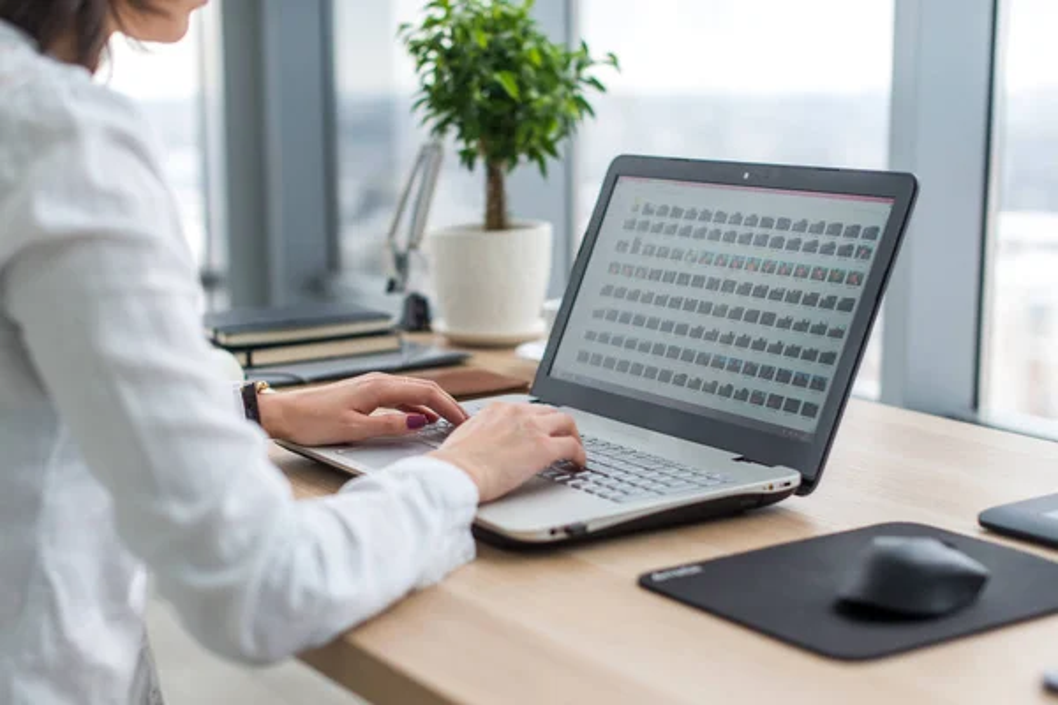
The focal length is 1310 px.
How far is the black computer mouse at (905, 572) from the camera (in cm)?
75.9
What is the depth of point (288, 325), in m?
1.704
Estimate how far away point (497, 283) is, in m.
1.773
